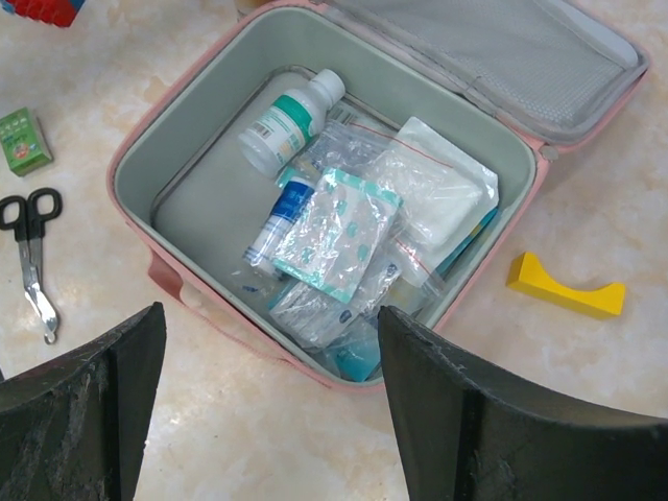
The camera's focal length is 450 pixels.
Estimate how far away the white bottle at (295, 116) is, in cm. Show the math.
Actual size ≈ 10.5 cm
Edge pixels: (250, 162), (337, 75)
Size in the image = √((337 − 250)² + (162 − 75)²) = 123 px
Depth = focal length × actual size ÷ size in the image = 450 × 10.5 ÷ 123 = 38.4 cm
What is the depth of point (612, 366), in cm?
34.2
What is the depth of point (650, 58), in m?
0.389
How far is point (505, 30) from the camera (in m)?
0.368
